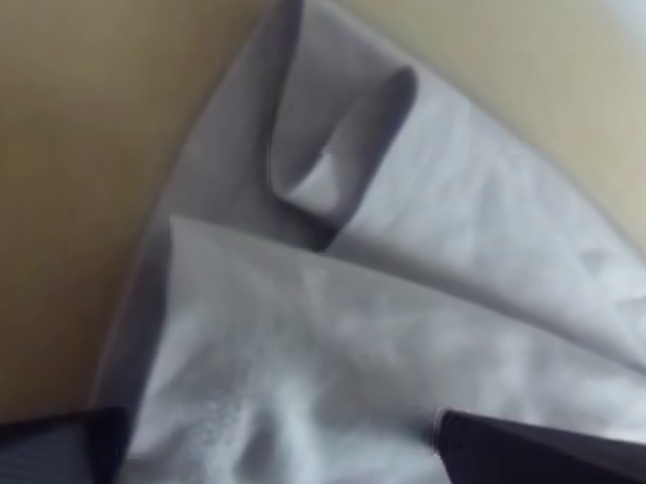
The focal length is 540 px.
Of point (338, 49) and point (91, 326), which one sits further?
point (338, 49)

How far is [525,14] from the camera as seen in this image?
229 mm

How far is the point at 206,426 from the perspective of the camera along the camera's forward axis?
104 millimetres

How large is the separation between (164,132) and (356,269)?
0.198ft

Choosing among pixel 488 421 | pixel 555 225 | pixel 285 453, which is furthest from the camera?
pixel 555 225

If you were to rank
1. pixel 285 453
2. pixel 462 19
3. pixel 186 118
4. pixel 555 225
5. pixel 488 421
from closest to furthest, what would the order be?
pixel 488 421 < pixel 285 453 < pixel 186 118 < pixel 555 225 < pixel 462 19

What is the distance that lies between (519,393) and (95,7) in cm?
16.2

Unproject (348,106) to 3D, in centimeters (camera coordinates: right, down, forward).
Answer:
(0.7, -3.7, 14.3)

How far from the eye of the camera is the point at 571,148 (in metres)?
0.23

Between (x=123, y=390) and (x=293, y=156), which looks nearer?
(x=123, y=390)

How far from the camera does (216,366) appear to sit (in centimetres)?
10.6

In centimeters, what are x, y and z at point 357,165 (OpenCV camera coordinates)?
(0.9, -2.0, 13.8)

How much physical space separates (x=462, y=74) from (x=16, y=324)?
17.3cm

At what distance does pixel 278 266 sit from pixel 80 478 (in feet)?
0.21

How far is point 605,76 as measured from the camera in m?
0.27

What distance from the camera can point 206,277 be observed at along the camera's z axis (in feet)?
0.36

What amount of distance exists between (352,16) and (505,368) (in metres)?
0.12

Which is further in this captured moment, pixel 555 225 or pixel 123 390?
pixel 555 225

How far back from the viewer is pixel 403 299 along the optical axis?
0.14 m

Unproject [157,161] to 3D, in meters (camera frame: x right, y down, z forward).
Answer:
(-0.042, -0.021, 0.133)

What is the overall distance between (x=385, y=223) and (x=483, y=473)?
0.238ft

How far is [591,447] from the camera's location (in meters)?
0.07

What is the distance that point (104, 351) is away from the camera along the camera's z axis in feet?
0.40
